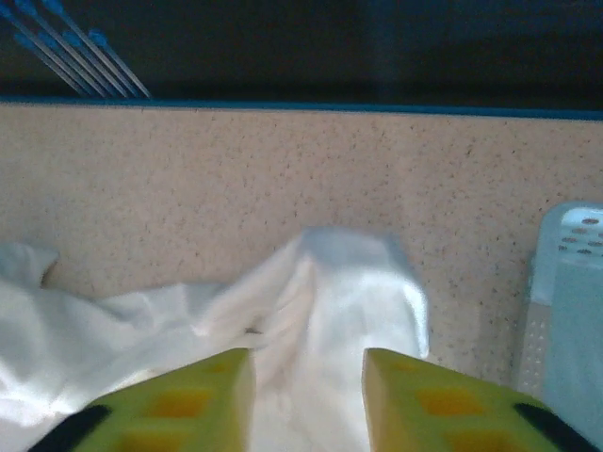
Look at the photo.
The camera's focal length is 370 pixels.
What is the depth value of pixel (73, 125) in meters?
0.47
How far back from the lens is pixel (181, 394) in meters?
0.07
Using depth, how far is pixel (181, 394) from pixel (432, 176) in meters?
0.30
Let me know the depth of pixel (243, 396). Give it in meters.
0.08
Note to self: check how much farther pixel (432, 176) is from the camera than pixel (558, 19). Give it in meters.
0.07
